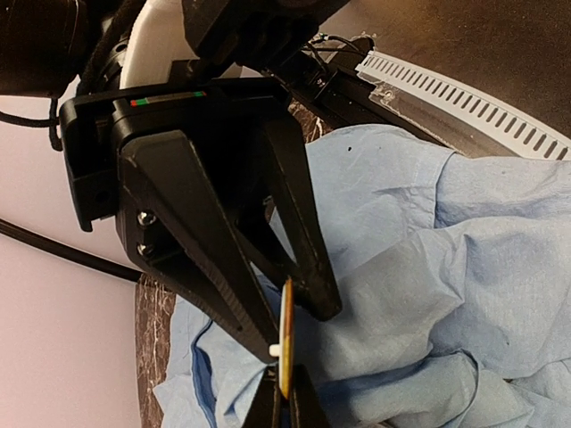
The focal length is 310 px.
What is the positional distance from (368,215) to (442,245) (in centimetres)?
13.1

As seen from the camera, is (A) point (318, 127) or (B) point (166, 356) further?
(B) point (166, 356)

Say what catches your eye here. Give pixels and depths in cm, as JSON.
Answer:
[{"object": "brooch", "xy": [286, 334], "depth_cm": 8.3}]

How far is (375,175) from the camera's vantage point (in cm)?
28.4

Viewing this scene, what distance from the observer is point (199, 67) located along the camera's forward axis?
0.102 metres

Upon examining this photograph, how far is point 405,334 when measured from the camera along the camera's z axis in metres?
0.108

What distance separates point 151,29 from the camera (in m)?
0.079

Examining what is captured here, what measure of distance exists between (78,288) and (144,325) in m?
0.260

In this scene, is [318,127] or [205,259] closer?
[205,259]

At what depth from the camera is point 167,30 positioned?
0.271 feet

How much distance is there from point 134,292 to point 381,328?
0.945 m

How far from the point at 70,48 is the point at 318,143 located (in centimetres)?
30.9

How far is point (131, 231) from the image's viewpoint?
10.5 cm

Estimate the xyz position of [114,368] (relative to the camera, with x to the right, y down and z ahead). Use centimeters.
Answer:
(-41.6, 39.1, 63.7)

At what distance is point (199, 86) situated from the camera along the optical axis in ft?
0.355

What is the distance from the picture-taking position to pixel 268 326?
8.8 cm

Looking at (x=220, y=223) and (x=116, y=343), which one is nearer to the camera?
(x=220, y=223)

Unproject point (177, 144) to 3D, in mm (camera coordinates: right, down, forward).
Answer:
(-30, -21, 87)
